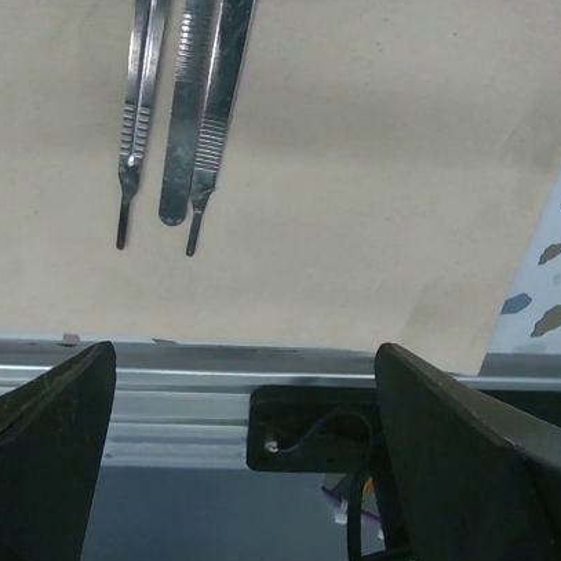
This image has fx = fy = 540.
**How much space is there between your fingertips and the slim silver instrument @ (x=212, y=115) (m)? Leave out the unit.**
0.096

